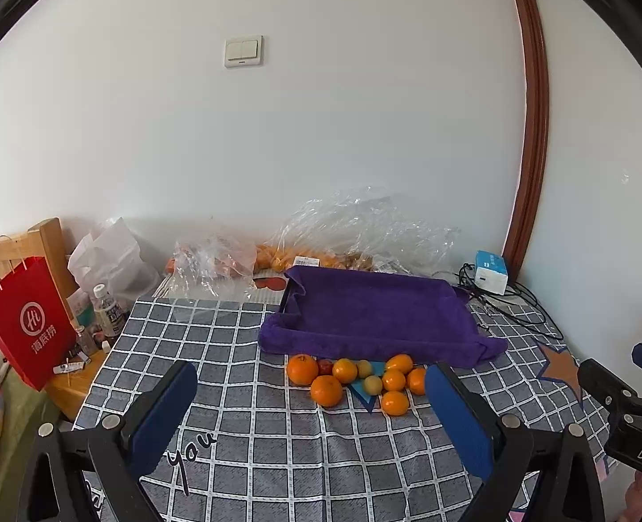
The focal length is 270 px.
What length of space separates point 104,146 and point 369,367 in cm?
83.8

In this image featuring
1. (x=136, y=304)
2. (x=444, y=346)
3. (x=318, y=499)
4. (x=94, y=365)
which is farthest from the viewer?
(x=94, y=365)

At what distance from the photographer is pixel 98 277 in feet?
1.601

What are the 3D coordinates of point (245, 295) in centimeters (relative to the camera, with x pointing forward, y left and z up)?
(47.6, 13.7, -6.1)

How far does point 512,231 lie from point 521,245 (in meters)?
0.050

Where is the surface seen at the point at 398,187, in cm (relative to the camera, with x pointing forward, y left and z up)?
(65.3, -19.4, 18.7)

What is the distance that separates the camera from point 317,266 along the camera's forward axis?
1.856 ft

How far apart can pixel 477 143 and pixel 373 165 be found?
0.312m

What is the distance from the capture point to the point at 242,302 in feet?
1.569

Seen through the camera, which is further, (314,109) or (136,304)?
(314,109)

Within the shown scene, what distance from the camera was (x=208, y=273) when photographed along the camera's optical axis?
50.1 cm

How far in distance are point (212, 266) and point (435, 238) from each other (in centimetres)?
49.7

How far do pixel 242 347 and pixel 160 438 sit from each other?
34.0 centimetres

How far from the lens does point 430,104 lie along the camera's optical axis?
0.564m

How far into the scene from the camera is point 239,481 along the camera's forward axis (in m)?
0.203

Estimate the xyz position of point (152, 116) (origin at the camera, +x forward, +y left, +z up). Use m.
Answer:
(0.525, 0.419, 0.379)

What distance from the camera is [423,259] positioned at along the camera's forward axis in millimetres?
647

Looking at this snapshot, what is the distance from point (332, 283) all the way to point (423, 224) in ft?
0.853

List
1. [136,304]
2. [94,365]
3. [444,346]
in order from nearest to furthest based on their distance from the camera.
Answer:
[444,346], [136,304], [94,365]

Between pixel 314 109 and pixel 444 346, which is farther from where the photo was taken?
pixel 314 109

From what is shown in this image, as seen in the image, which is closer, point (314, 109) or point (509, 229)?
point (314, 109)

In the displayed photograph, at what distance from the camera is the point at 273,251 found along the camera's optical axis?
2.046 feet

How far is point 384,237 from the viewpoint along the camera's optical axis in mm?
638
